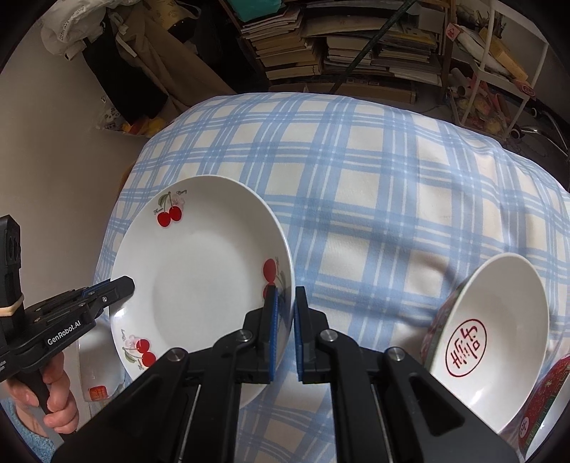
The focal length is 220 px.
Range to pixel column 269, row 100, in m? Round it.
about 0.23m

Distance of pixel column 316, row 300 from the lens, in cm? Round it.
about 14cm

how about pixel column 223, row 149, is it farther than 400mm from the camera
no

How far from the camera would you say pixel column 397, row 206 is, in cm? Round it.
about 14cm

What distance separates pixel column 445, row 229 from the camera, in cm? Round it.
about 12cm

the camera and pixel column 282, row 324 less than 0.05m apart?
no

